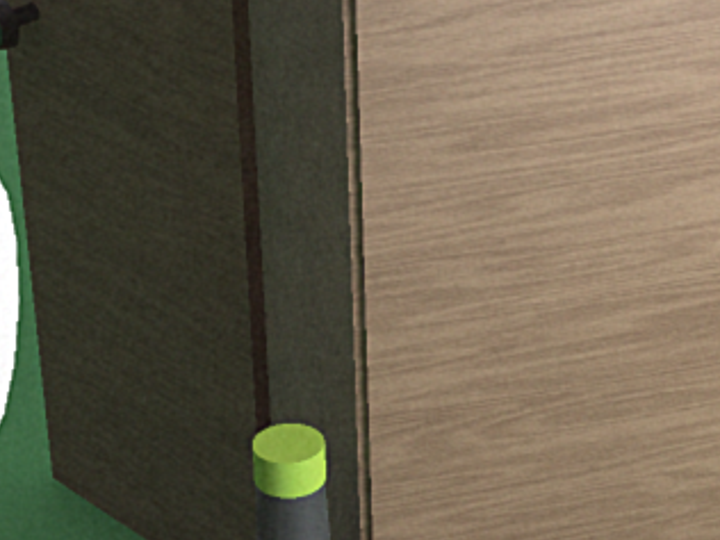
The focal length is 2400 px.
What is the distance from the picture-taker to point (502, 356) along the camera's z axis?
101.3 centimetres

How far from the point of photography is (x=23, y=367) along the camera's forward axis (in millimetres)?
1502

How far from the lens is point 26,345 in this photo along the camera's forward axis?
152.6cm

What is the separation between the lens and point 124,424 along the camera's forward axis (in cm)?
130.7

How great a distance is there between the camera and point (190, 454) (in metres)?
1.266

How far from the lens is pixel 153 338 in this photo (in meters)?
1.252

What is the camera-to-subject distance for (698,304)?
102.7 centimetres

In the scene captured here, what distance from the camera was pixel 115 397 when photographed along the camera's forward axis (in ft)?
4.277

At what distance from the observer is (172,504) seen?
1299 millimetres
